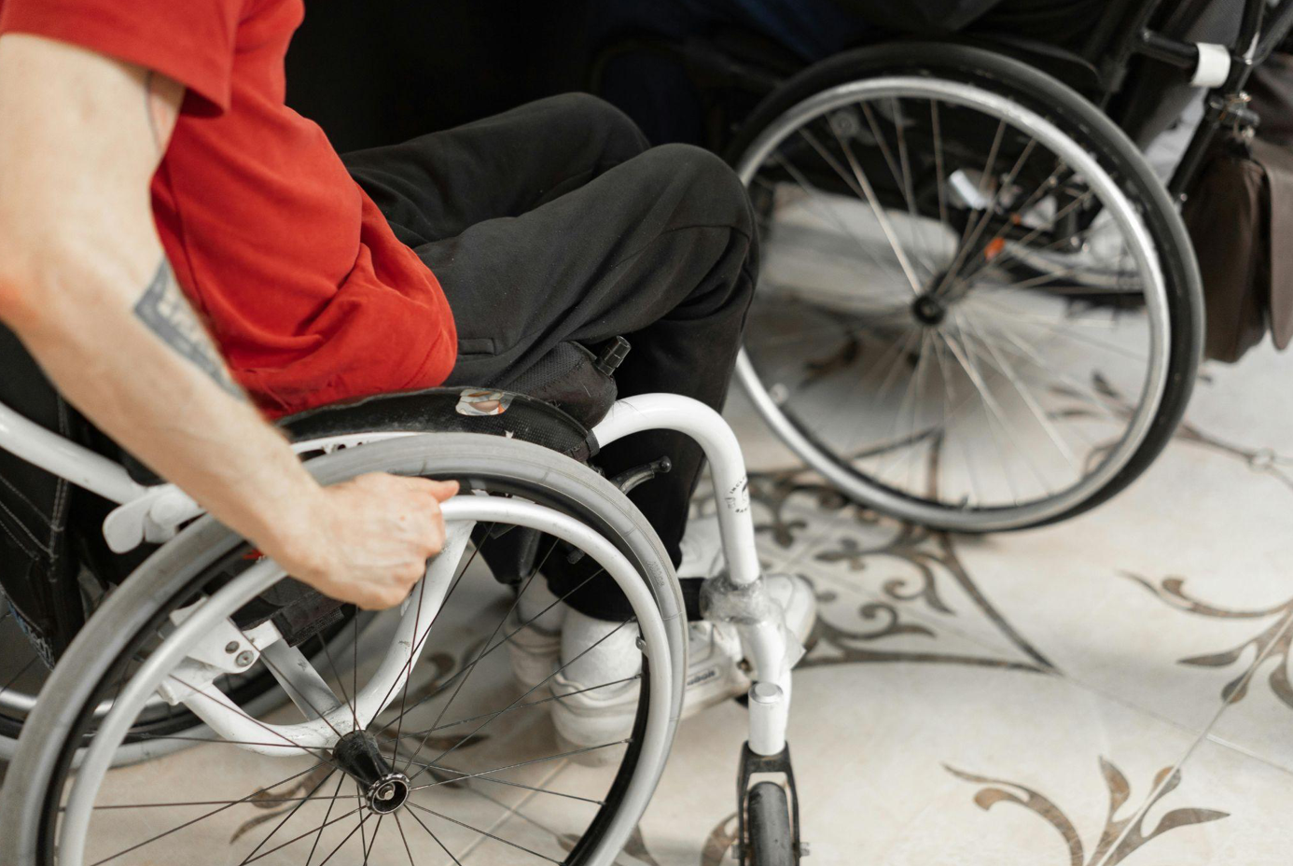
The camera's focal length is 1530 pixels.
distance from the white sneaker at (622,662) to the curved white frame tube at (716,453) is roughly 0.9 ft
The longest visible dimension of the white sneaker at (622,662) is 0.9 ft.
In the real scene, the silver hand rim at (1109,204) and the black tire at (1094,144) are separated by 0.2 ft, point to point.
Between the curved white frame tube at (716,453) and the silver hand rim at (1109,204), the greater distance from the camera belongs to the silver hand rim.
